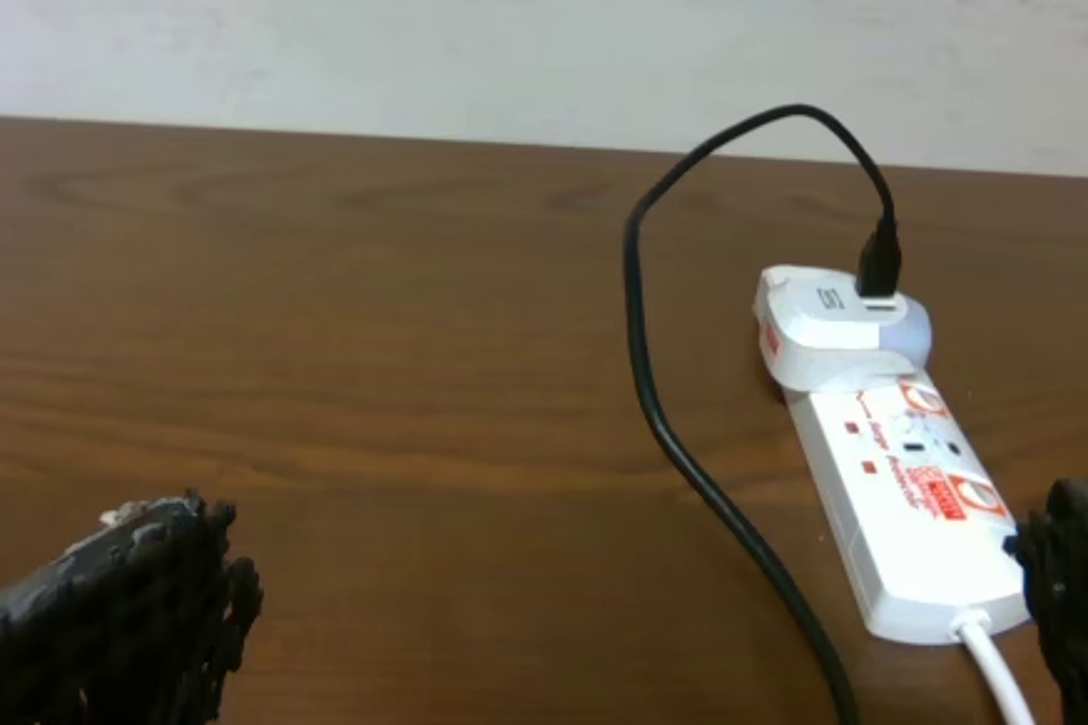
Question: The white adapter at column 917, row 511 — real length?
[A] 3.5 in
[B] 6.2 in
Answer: B

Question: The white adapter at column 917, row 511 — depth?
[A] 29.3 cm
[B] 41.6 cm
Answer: A

